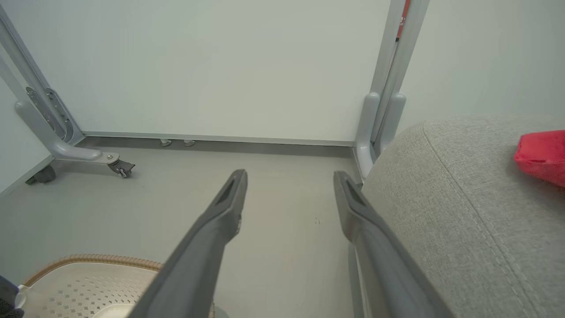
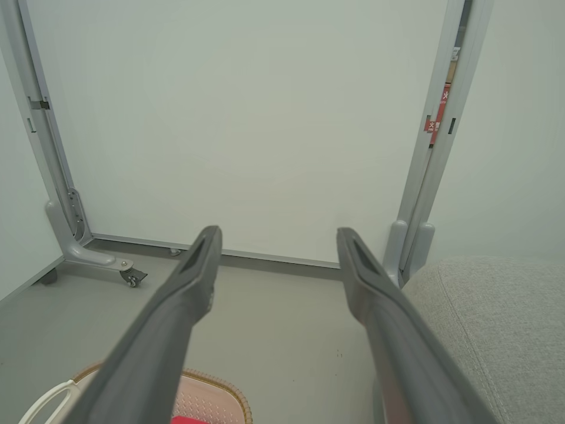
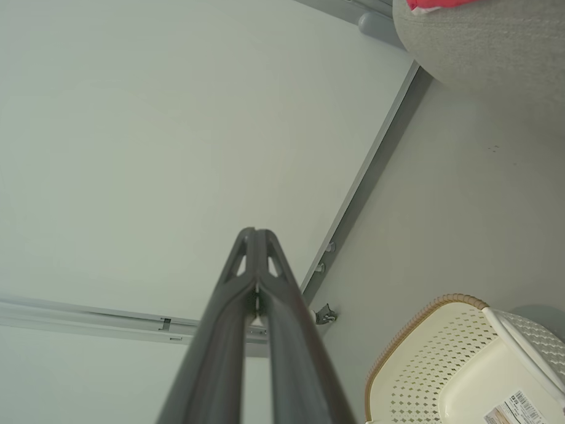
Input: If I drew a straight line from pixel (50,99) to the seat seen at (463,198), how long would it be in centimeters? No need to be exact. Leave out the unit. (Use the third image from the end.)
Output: 99
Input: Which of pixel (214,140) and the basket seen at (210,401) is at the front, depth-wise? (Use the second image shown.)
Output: basket seen at (210,401)
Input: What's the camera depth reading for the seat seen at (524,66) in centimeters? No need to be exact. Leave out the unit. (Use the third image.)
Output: 23
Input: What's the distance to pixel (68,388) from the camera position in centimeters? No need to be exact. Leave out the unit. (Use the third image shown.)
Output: 73
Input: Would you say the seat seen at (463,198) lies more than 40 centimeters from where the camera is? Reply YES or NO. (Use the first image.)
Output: NO
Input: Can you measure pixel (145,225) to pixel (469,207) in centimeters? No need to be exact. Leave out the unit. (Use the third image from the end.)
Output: 63
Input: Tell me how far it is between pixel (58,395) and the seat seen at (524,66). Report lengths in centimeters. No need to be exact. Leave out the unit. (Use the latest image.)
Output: 109
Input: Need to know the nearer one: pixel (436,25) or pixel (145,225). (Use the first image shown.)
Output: pixel (436,25)
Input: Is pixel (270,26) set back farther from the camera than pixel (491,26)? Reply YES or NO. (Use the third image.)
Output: YES
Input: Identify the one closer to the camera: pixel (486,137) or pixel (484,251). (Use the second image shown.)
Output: pixel (486,137)
